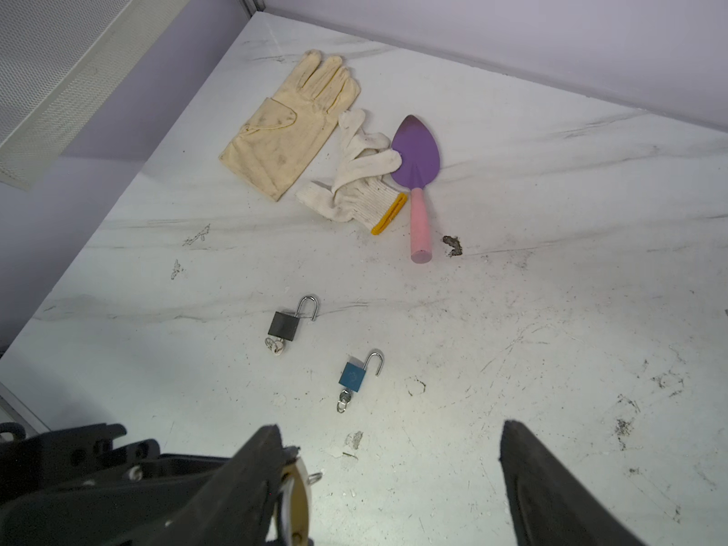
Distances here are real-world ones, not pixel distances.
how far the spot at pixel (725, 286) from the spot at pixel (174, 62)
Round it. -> 0.85 m
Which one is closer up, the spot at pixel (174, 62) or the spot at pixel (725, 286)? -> The spot at pixel (725, 286)
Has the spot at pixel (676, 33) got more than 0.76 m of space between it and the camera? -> No
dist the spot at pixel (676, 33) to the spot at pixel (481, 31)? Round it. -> 0.23 m
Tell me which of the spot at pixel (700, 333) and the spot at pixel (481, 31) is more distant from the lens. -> The spot at pixel (481, 31)
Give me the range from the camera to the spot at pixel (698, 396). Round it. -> 0.29 m
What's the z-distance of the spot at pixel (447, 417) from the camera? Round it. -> 0.34 m
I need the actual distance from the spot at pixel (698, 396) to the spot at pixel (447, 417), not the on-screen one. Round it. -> 0.26 m
